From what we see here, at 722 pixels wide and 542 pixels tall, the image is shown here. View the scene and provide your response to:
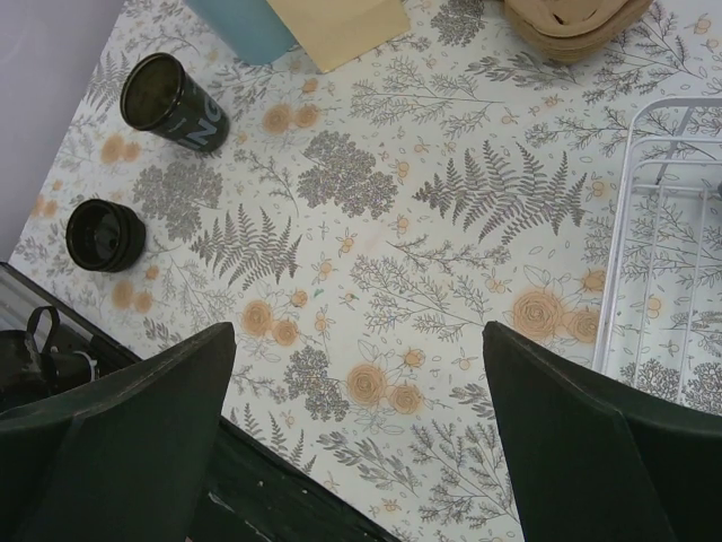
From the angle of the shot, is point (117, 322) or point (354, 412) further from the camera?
point (117, 322)

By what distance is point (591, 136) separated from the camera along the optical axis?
0.39m

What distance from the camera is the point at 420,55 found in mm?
472

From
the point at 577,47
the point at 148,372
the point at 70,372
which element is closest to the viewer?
the point at 148,372

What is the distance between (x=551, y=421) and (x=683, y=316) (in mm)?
328

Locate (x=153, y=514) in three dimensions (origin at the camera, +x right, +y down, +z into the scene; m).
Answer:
(-0.044, 0.051, 0.093)

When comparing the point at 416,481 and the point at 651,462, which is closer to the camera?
the point at 651,462

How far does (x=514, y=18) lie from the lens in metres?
0.38

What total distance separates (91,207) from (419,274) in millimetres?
418

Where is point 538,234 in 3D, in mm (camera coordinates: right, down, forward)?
(159, -37, 397)

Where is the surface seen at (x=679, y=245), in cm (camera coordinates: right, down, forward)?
(25.7, -2.5, 35.4)

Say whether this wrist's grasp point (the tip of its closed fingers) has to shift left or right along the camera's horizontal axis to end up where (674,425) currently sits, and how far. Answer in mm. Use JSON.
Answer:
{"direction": "right", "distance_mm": 48}

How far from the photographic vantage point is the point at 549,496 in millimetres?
96

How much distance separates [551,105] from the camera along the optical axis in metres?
0.41

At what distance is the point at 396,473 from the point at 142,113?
468mm

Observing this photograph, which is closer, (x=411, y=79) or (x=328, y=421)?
(x=328, y=421)

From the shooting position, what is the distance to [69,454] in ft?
0.22

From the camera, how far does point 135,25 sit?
2.183ft

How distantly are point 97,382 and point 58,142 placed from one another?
2.578 ft

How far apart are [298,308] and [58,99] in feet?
1.82

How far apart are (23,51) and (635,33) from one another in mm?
778

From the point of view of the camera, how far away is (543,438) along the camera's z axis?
9.9 cm

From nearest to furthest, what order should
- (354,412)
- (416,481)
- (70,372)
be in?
(416,481) → (354,412) → (70,372)

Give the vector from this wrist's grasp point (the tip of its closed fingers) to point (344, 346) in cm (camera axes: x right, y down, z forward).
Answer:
(-1.6, 5.1, 29.9)

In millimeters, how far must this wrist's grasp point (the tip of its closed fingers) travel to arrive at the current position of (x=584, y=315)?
292

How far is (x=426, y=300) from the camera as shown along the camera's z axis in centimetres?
42.4

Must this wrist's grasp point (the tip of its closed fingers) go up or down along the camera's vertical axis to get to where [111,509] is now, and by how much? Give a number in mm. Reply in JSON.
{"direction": "down", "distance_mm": 22}
